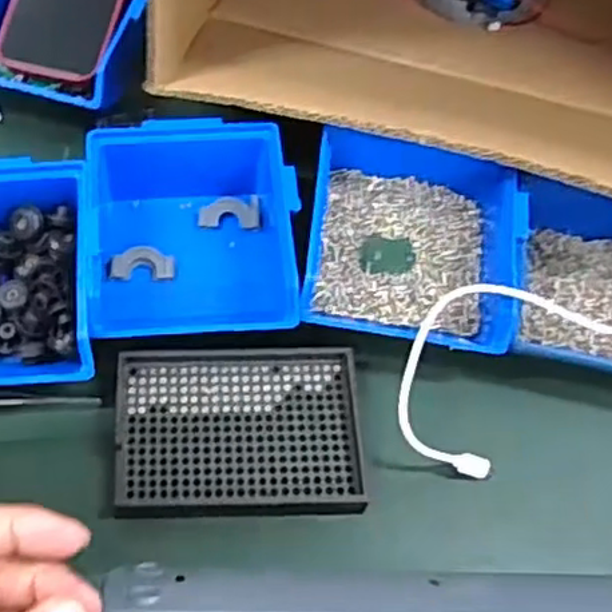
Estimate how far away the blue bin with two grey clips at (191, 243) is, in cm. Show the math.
Edges: (191, 119), (191, 336)
True size: about 13.2 cm
Size in pixels = 336 - 119 = 217 px
Focal length: about 810 px
Distance from the camera = focal length * true size / size in pixels = 810 * 13.2 / 217 = 49.3 cm
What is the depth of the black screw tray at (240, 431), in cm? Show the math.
Edges: (113, 437), (360, 434)
True size: about 13.8 cm
Size in pixels = sqrt((360 - 113)^2 + (437 - 434)^2) = 247 px
Distance from the camera = focal length * true size / size in pixels = 810 * 13.8 / 247 = 45.3 cm
